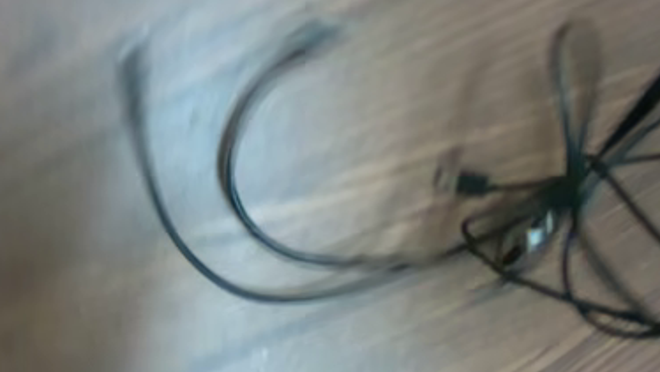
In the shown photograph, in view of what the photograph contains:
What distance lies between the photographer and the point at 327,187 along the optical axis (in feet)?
1.129

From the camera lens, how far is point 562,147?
1.310 feet

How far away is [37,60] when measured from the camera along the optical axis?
290mm

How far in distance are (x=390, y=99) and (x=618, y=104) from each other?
17.6 cm

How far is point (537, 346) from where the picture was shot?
0.401 meters

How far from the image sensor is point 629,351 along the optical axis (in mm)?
429

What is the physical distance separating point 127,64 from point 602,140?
1.046 feet

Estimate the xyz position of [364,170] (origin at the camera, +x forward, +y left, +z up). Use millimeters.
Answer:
(352, -20, 9)

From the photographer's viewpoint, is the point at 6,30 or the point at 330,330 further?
the point at 330,330

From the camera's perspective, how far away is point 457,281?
0.377 meters

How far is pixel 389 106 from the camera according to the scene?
1.166 feet

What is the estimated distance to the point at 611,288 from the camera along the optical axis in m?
0.420

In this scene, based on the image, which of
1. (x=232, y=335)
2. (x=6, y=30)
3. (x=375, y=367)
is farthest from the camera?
(x=375, y=367)

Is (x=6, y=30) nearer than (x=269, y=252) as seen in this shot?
Yes

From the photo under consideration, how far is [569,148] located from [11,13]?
350mm

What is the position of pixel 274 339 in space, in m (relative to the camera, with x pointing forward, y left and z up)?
(0.338, 0.034, -0.092)

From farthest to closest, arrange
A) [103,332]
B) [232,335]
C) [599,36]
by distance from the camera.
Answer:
1. [599,36]
2. [232,335]
3. [103,332]

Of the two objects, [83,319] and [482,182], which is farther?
[482,182]

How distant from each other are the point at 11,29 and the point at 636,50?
0.399 m

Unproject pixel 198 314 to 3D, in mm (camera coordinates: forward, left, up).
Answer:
(322, 76, -74)

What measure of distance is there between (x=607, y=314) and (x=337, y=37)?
28.0cm

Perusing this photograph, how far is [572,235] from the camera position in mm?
406

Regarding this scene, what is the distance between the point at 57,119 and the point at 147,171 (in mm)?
53
